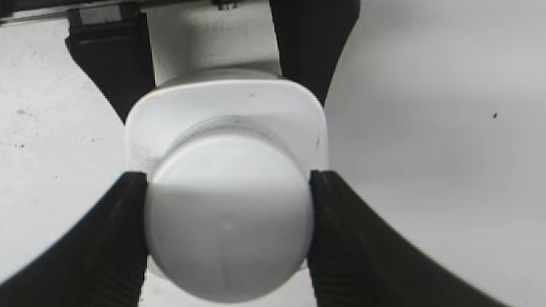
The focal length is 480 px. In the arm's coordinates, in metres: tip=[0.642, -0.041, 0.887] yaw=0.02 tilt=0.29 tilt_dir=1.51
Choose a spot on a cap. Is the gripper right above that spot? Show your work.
Cap: pixel (227, 229)
Spot straight below the gripper: (229, 209)
Offset right in the image ≈ -0.002 m
Offset up in the image ≈ 0.005 m, after correcting for the viewing angle (in raw pixels, the point is below the landing spot)
Image right, in the arm's axes = (cos(yaw), sin(yaw)) = (cos(0.02), sin(0.02)) = (1.000, 0.020)
Image up, in the arm's axes = (-sin(yaw), cos(yaw)) = (-0.020, 1.000)
Move = offset right × image right + offset up × image up = -0.002 × (1.000, 0.020) + 0.005 × (-0.020, 1.000) = (-0.002, 0.005) m
Target = tip + move = (0.642, -0.041) + (-0.002, 0.005) = (0.640, -0.036) m
Distance to move = √((-0.002)² + 0.005²) = 0.005 m
Lined up (within 0.02 m)? 0.005 < 0.02, so yes
